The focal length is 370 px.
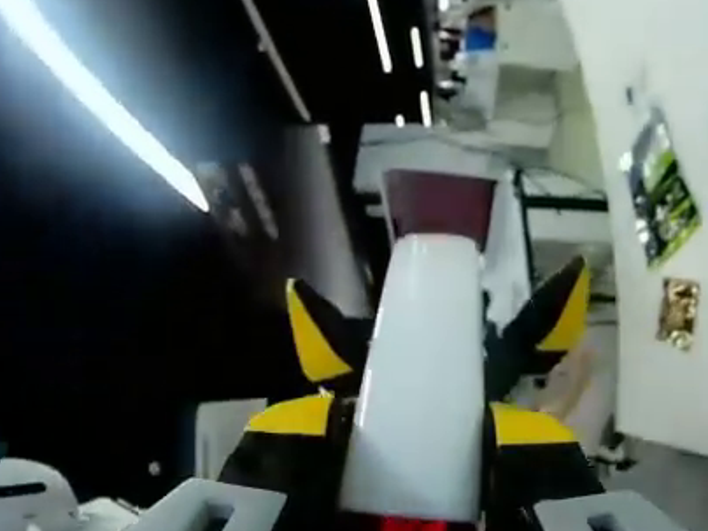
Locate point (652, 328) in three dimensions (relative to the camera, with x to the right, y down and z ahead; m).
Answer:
(0.306, 0.075, 0.293)

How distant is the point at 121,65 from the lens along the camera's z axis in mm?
1697

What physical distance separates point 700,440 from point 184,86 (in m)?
2.892

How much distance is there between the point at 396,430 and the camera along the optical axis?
0.091 metres

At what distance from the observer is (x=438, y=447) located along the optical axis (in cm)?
8.6

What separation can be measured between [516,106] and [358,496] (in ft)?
12.199

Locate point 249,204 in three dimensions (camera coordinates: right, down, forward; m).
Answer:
(-0.222, -0.124, 0.757)

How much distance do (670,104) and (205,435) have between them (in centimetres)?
276.5

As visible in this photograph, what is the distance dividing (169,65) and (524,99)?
3.108 metres

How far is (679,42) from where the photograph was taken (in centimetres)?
19.7

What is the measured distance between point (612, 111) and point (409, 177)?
37.5 centimetres

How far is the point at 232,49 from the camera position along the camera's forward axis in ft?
8.240

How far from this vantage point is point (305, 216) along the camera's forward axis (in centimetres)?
74.1

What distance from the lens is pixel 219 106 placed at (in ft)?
8.572

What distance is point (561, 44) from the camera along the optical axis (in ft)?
6.767

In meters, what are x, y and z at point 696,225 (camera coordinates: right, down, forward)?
(0.287, -0.028, 0.214)

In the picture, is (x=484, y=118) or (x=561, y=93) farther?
(x=484, y=118)

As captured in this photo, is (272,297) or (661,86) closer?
(661,86)

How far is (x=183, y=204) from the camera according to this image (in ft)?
8.159

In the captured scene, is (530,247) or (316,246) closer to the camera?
(530,247)

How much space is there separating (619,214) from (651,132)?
0.454ft

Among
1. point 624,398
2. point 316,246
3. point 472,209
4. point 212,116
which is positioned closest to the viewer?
point 624,398

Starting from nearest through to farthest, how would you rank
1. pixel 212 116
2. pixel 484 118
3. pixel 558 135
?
pixel 212 116, pixel 558 135, pixel 484 118
